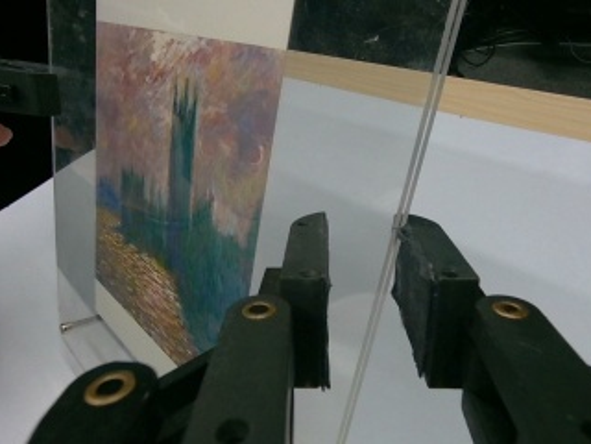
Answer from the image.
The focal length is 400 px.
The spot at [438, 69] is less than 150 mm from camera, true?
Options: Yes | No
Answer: Yes
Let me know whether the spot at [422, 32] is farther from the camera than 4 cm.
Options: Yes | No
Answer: Yes
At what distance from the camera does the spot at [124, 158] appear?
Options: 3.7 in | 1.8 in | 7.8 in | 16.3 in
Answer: 7.8 in
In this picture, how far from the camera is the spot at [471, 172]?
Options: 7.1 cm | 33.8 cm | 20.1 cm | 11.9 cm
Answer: 33.8 cm
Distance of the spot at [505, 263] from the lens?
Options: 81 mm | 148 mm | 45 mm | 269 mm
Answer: 269 mm
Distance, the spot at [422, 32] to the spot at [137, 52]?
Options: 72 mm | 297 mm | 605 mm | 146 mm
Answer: 146 mm
